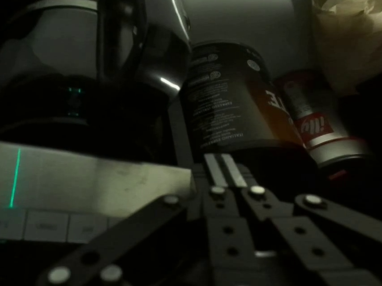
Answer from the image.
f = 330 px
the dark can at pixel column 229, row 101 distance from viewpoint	34.2 centimeters
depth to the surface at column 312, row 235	10.1 centimeters
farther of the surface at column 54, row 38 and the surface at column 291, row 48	The surface at column 291, row 48
